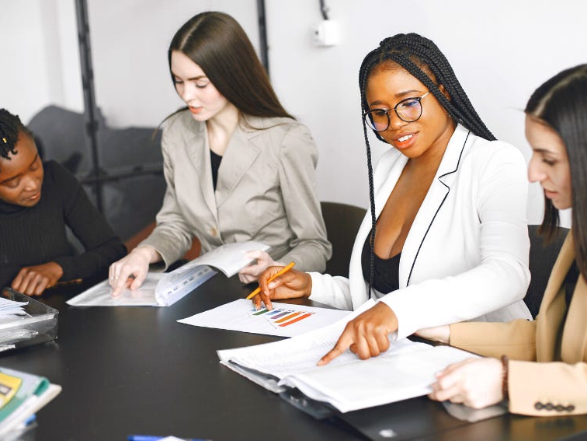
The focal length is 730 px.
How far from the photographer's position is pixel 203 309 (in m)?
1.78

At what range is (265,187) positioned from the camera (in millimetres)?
2426

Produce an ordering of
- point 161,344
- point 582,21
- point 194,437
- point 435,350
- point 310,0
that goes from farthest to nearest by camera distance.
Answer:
point 310,0 > point 582,21 > point 161,344 > point 435,350 > point 194,437

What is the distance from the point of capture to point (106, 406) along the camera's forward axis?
1.23 m

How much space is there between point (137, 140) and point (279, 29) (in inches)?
37.2

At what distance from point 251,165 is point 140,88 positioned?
1637 mm

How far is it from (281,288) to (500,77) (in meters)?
1.22

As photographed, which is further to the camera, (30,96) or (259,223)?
(30,96)

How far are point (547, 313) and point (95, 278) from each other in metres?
1.41

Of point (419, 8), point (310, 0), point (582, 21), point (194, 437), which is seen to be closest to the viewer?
point (194, 437)

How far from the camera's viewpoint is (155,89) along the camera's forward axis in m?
3.86

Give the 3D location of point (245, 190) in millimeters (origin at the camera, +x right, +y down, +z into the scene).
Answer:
(-157, -100, 2424)

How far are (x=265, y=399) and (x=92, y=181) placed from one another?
2.75 meters

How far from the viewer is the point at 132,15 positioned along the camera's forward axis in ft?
12.4

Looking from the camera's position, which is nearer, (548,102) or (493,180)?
(548,102)

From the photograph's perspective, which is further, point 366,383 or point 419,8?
point 419,8

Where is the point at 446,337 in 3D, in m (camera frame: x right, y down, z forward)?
(0.29, 0.22, 1.40)

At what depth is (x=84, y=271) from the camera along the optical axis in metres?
2.23

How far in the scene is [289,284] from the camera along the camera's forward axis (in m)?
1.79

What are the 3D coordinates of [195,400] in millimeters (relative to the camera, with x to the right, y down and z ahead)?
(-161, 296, 1213)

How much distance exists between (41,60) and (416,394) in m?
3.17

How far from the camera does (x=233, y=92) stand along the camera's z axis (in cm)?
234

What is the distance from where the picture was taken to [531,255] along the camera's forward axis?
1.85 m
